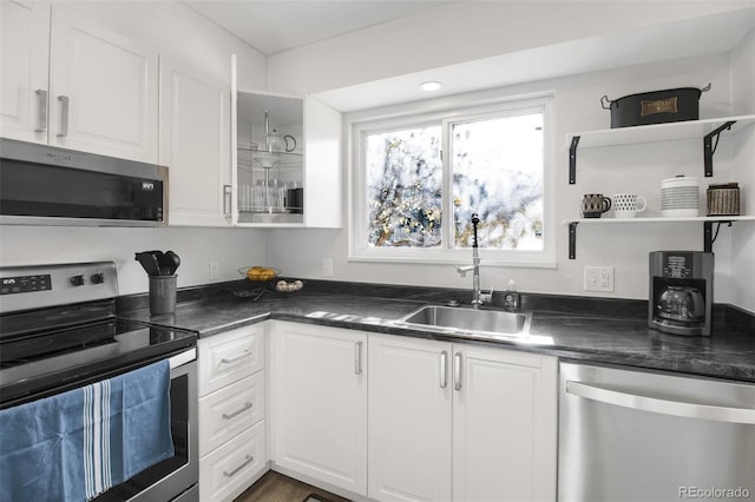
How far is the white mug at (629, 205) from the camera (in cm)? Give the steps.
Edge pixels: (612, 205), (647, 205)
True size ≈ 15.7 cm
Apparent size = 647 - 612 = 35 px
Focal length ≈ 380 px
Depth = focal length × true size / apparent size = 380 × 15.7 / 35 = 170.5 cm
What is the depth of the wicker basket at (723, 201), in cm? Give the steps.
Edge pixels: (706, 199), (740, 199)
True size ≈ 13.9 cm
Apparent size = 740 - 706 = 34 px
Depth = focal length × true size / apparent size = 380 × 13.9 / 34 = 155.4 cm
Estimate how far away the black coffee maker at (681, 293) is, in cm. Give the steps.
Edge pixels: (681, 250), (681, 335)
True size ≈ 33.6 cm
Apparent size = 335 - 250 = 85 px
Depth = focal length × true size / apparent size = 380 × 33.6 / 85 = 150.2 cm
